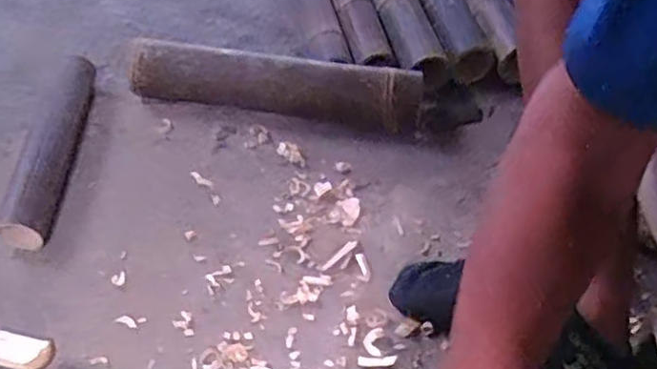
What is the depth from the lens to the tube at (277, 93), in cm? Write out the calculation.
Opposite edges: (130, 71), (421, 104)
True size parallel to the image plane ≈ 38.6 cm
Size in the image = √((421 - 130)² + (104 - 71)²) = 293 px
Focal length ≈ 660 px
Depth = focal length · true size / size in the image = 660 · 38.6 / 293 = 86.9 cm
